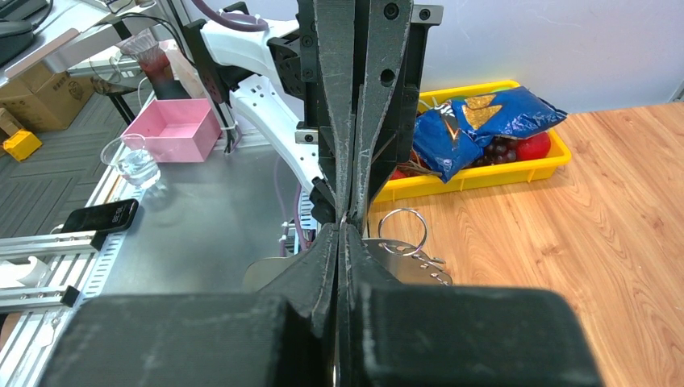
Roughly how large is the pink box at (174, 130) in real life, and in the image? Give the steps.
True size ≈ 20.0 cm
Opposite edges: (125, 130), (220, 130)
Size in the image = 220 - 125 = 95 px
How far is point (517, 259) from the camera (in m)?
0.541
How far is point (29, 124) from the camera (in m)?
2.372
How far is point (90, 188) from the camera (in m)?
2.003
